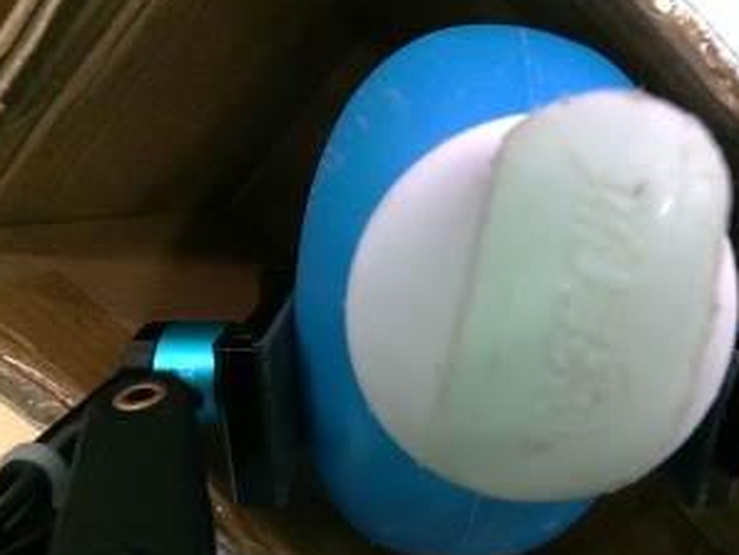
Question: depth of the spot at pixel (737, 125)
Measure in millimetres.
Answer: About 74mm.

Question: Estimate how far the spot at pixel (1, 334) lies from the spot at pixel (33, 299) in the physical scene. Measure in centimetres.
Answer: Around 1.2cm.

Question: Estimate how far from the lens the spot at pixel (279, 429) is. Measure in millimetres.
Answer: It's roughly 85mm from the lens.

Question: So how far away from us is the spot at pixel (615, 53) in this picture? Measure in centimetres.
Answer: The camera is 7.1cm from the spot at pixel (615, 53).

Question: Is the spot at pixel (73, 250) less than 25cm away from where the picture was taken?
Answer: Yes

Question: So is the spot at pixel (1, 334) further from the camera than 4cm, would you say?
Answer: Yes

